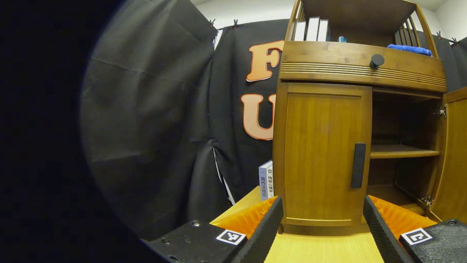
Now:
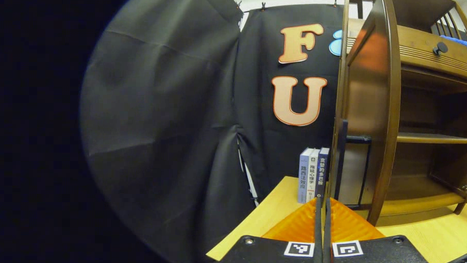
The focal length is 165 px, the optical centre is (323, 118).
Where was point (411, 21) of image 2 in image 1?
[372, 30]
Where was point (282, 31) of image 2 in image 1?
[250, 49]
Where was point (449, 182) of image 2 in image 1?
[412, 193]
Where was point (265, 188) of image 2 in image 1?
[241, 197]
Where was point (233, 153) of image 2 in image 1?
[210, 165]
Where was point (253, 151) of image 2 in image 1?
[229, 163]
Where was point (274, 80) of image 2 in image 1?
[243, 98]
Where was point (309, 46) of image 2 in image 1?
[274, 63]
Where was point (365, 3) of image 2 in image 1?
[313, 21]
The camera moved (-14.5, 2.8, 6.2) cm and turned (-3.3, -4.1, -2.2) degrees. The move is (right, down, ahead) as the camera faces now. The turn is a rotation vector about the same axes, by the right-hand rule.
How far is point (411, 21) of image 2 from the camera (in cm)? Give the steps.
Same point in image 1: (372, 30)
Lens distortion: too large to triangulate
Estimated depth ≈ 73.5 cm
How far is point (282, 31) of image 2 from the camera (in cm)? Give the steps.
Same point in image 1: (250, 49)
Lens distortion: too large to triangulate
Estimated depth ≈ 92.6 cm
